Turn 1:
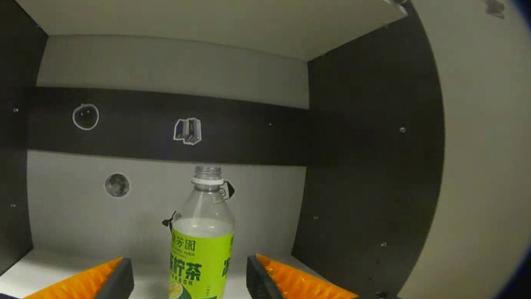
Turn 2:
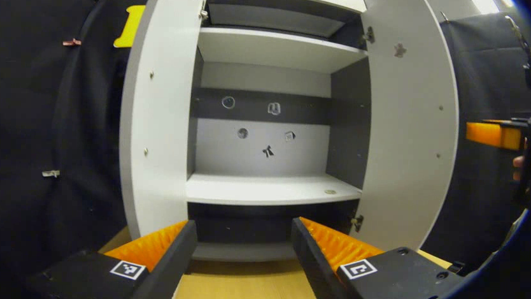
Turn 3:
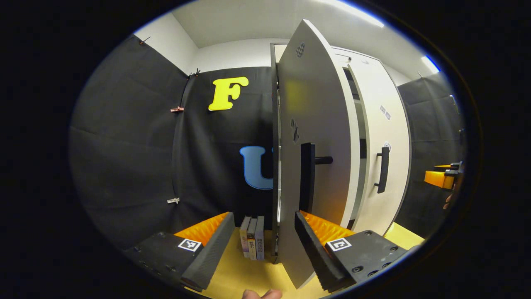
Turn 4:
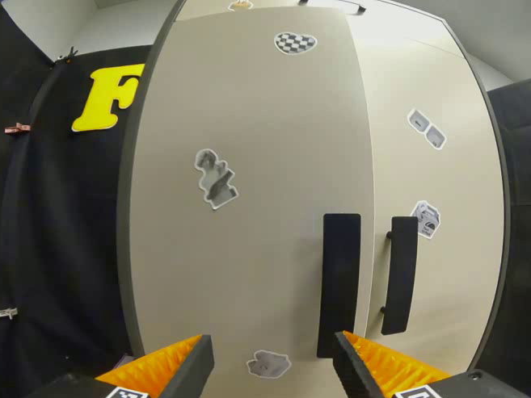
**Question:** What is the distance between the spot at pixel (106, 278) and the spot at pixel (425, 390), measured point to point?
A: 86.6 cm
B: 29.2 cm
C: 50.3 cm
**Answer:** A: 86.6 cm

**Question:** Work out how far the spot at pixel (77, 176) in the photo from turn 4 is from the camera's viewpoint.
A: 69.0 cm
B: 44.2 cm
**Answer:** A: 69.0 cm

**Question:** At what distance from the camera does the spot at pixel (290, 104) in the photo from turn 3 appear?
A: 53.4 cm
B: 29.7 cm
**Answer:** B: 29.7 cm

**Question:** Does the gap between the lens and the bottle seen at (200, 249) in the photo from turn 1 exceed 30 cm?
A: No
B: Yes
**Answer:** A: No

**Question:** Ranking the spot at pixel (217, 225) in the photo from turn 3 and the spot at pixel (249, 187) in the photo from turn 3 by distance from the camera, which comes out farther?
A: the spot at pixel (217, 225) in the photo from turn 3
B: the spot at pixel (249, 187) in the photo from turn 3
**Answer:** B: the spot at pixel (249, 187) in the photo from turn 3

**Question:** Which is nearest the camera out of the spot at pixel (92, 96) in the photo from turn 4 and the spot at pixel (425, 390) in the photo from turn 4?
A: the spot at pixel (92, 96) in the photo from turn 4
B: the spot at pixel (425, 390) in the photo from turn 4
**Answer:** B: the spot at pixel (425, 390) in the photo from turn 4

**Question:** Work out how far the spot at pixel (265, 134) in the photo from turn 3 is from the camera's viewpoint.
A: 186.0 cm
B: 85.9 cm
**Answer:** B: 85.9 cm

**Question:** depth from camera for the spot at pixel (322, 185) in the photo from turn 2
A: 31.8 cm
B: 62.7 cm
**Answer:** B: 62.7 cm

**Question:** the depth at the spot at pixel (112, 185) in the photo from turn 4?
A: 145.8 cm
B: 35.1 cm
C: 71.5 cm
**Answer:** C: 71.5 cm

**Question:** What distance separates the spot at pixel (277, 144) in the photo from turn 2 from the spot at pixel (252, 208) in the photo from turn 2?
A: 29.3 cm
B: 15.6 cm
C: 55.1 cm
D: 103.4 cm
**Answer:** A: 29.3 cm

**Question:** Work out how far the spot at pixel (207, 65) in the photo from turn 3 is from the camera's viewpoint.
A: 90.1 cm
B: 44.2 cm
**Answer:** A: 90.1 cm

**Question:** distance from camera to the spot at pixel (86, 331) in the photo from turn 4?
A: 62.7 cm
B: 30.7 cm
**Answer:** A: 62.7 cm

